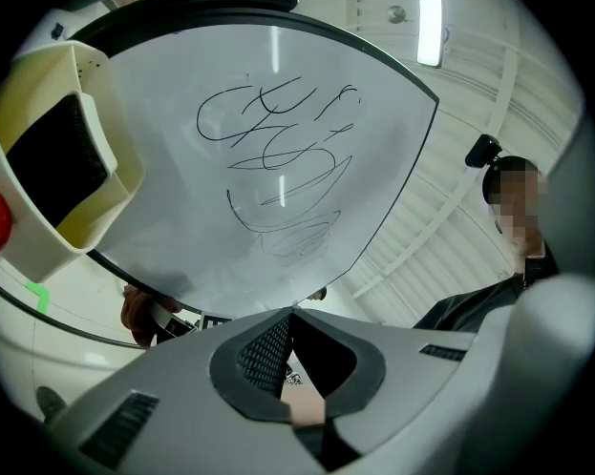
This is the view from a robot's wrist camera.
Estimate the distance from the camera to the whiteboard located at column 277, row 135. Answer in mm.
161 mm, roughly.
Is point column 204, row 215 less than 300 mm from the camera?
Yep.
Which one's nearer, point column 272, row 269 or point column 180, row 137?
The closer one is point column 180, row 137.
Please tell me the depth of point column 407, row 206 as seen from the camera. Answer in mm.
About 1594 mm from the camera.
